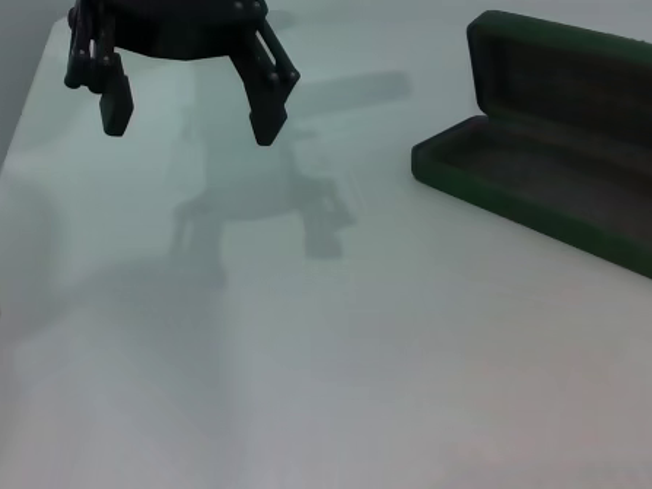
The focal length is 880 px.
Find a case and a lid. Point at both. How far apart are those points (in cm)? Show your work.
Case: pixel (569, 156), depth: about 48.2 cm
Lid: pixel (540, 72), depth: about 47.9 cm
Difference in the image plane: about 4.9 cm
Depth difference = 48.2 - 47.9 = 0.3 cm
Distance = sqrt(difference in the image plane^2 + depth difference^2) = sqrt(4.9^2 + 0.3^2) = 4.9 cm
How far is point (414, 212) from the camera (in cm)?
46.3
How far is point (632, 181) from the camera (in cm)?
45.7
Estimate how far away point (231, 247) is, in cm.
44.4
